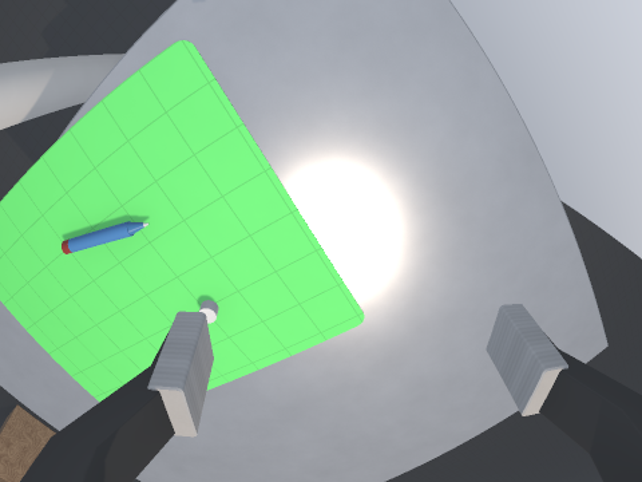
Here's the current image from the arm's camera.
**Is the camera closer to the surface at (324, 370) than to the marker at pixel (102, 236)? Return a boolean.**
false

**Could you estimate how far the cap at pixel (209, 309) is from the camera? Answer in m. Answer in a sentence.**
It's roughly 0.362 meters from the lens.

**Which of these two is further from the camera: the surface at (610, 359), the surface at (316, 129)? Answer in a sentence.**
It's the surface at (610, 359).

